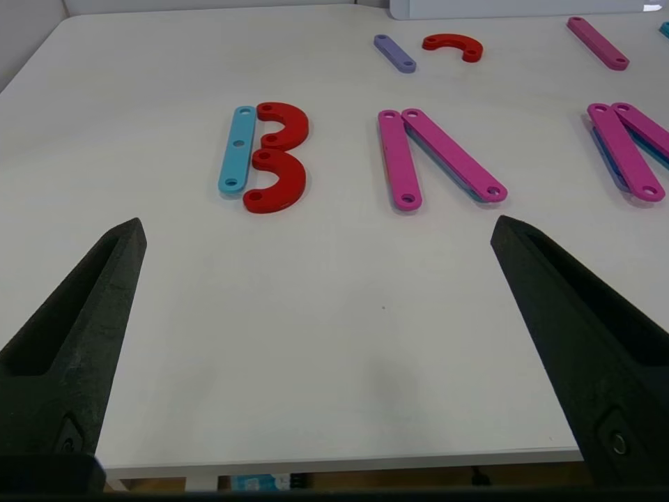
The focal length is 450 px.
**Question:** Do you think the spot at pixel x=232, y=98 or the spot at pixel x=200, y=261 is closer to the camera?
**Answer:** spot at pixel x=200, y=261

**Question:** am i right that the spot at pixel x=166, y=196 is further from camera than the spot at pixel x=183, y=462
Return a boolean.
**Answer:** True

**Question:** Can you tell how far the spot at pixel x=514, y=370 is from the camera in millimeters? Digits only.
**Answer:** 243

**Question:** Find the depth of the spot at pixel x=437, y=388. Report lengths in millimeters. Digits only.
**Answer:** 235

**Question:** What's the distance from my viewpoint to the spot at pixel x=65, y=217 in millimeters? Digits only.
**Answer:** 309

**Question:** If I drew a straight line from the spot at pixel x=166, y=196 to the spot at pixel x=232, y=98, how long would it be in millimeters? Digits only.
**Answer:** 141

**Question:** How long would a straight line from the spot at pixel x=437, y=388 to the spot at pixel x=514, y=370 be in millimeters? Digits only.
**Answer:** 42

